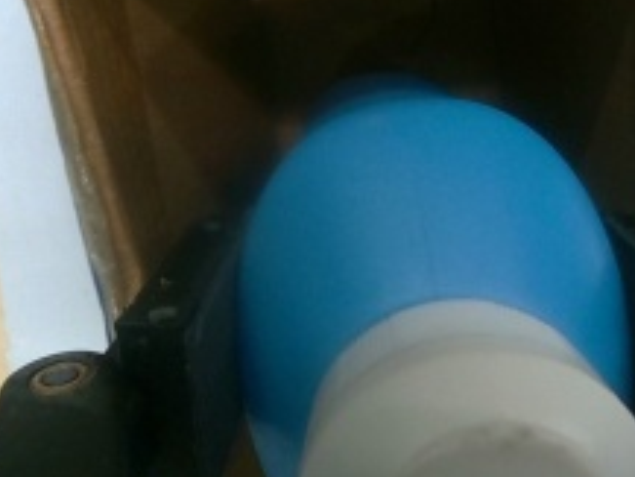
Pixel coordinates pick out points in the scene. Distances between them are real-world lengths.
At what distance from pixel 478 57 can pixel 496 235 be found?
0.178 m

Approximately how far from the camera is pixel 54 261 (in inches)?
11.41

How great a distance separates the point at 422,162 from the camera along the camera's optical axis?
8.4cm

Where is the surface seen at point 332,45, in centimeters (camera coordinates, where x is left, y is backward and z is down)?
(-0.6, -24.3, -7.5)

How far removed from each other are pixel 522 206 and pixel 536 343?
24mm

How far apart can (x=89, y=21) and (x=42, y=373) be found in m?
0.057

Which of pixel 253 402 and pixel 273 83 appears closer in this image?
pixel 253 402

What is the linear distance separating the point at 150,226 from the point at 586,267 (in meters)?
0.061

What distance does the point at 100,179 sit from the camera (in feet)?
0.337

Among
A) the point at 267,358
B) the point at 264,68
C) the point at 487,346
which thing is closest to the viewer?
the point at 487,346

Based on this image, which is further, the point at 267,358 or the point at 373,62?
the point at 373,62

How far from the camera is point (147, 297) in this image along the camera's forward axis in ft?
0.267

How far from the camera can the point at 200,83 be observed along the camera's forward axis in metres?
0.157

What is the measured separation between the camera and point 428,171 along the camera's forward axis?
8.3 centimetres

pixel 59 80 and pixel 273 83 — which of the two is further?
pixel 273 83

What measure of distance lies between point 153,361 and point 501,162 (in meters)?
0.051

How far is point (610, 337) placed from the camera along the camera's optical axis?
0.269 ft

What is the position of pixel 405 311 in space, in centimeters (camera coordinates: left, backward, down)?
(-1.0, -7.1, 0.8)

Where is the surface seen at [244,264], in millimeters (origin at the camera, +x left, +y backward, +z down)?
(10, -92, 4)

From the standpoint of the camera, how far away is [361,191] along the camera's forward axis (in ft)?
0.273

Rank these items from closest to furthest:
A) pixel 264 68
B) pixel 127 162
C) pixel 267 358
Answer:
pixel 267 358 < pixel 127 162 < pixel 264 68

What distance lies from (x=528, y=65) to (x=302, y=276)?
14.2 cm

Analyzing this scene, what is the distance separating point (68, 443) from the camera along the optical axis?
6.5 centimetres
